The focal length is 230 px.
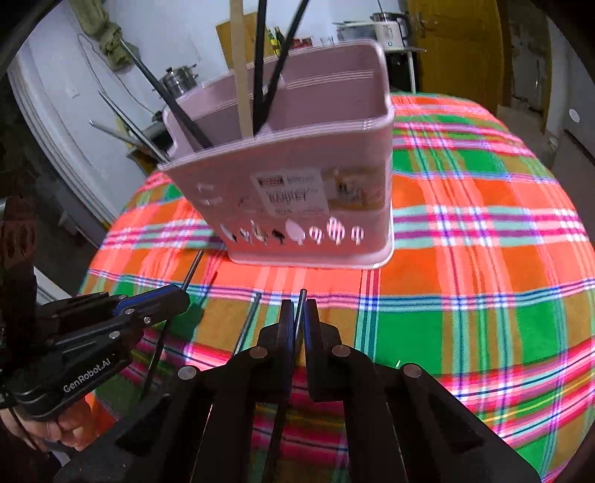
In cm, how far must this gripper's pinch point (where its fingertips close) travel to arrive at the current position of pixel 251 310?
5.6

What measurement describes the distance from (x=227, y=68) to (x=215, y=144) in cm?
157.1

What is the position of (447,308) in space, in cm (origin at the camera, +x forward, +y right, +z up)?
(12.5, 10.1, -3.9)

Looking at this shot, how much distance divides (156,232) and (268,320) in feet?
0.716

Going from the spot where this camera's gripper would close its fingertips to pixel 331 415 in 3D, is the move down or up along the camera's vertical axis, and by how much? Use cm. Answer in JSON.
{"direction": "down", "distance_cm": 6.4}

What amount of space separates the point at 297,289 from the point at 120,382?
0.216 m

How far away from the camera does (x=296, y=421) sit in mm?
113

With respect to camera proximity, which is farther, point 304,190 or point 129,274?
point 129,274

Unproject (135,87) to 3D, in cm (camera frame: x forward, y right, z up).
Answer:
(101.5, -115.4, 116.2)

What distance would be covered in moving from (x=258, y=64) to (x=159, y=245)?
239 millimetres

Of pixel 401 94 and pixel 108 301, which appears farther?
pixel 401 94

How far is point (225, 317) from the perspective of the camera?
0.568ft

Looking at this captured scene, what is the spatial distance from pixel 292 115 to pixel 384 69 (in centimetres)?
6.4

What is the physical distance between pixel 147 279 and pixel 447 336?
29.0 cm

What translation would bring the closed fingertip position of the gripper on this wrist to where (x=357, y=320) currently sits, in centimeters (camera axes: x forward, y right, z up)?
(1.3, 3.9, -1.0)

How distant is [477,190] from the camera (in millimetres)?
165

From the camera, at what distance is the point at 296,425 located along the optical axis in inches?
4.38

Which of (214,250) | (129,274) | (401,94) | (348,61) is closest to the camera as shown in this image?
(348,61)

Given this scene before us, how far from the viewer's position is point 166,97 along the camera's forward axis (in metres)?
0.122

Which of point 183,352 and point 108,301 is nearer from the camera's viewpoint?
point 108,301

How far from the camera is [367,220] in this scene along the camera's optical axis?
0.430ft

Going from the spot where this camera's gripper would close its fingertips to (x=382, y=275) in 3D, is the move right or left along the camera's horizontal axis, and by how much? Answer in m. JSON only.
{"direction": "right", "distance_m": 0.061}

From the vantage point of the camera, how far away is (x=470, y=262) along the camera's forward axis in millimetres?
135

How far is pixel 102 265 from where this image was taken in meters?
0.283

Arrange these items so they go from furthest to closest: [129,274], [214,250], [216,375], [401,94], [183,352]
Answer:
[401,94], [129,274], [214,250], [183,352], [216,375]

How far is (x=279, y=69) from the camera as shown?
0.102 metres

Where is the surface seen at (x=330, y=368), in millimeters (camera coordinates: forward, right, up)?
(74, 12, -43)
